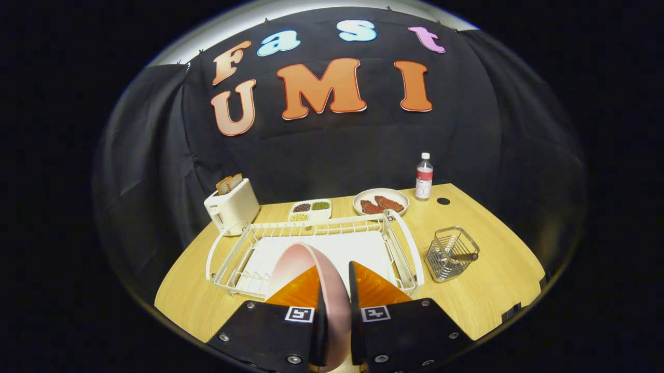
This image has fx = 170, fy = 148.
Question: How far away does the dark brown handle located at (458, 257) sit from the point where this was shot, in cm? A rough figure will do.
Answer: 22 cm

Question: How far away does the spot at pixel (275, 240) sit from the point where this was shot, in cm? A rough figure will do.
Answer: 45 cm

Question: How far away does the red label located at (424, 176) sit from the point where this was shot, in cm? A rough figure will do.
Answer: 52 cm

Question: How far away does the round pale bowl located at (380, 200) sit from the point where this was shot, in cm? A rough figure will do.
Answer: 59 cm

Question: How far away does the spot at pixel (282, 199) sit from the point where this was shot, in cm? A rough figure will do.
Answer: 83 cm

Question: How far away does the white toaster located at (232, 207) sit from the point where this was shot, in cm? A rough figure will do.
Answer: 46 cm

